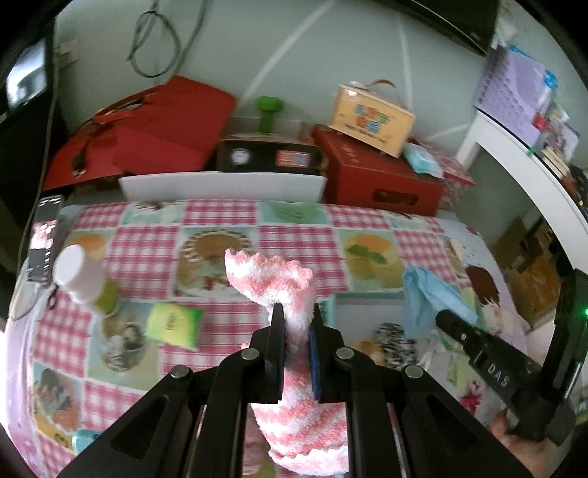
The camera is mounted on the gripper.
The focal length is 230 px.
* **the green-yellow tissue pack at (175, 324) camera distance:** 22 cm
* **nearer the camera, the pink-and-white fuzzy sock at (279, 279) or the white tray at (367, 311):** the pink-and-white fuzzy sock
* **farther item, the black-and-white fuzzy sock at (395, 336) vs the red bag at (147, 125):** the red bag
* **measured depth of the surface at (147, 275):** 27 cm
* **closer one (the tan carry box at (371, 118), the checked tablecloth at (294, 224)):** the checked tablecloth
